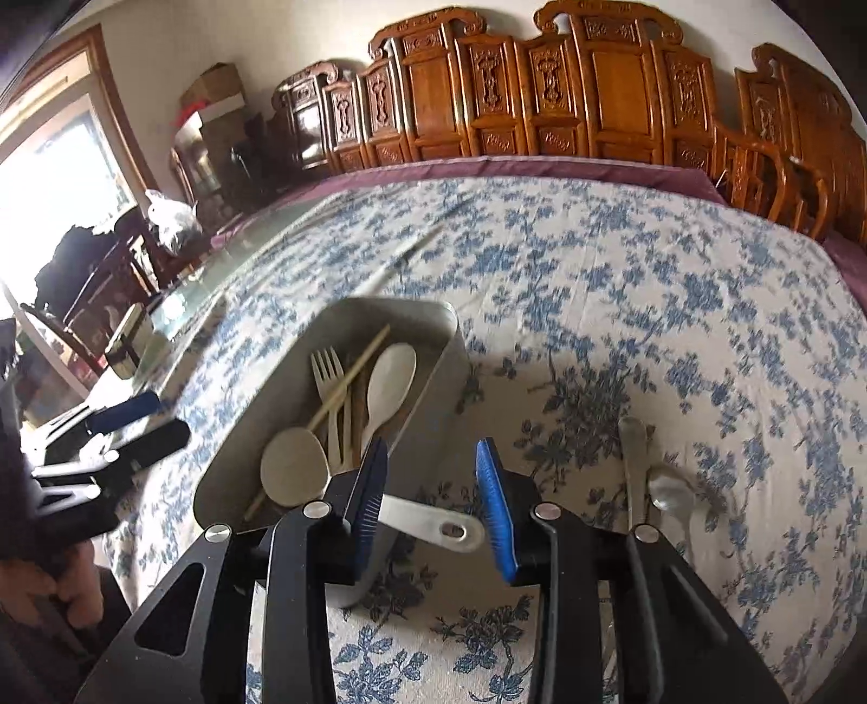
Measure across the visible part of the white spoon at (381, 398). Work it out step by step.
Real span: about 2.7 cm
Endpoints: (367, 394), (401, 405)
Apparent span = sqrt((401 - 367)^2 + (405 - 394)^2) = 36 px
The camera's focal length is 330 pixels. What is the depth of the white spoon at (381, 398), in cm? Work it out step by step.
Distance = focal length * real span / apparent span = 330 * 2.7 / 36 = 24.8 cm
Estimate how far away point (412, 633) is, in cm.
14.0
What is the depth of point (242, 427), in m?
0.203
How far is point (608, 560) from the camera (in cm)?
6.1
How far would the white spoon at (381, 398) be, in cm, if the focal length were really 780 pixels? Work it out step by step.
Distance = focal length * real span / apparent span = 780 * 2.7 / 36 = 58.5 cm
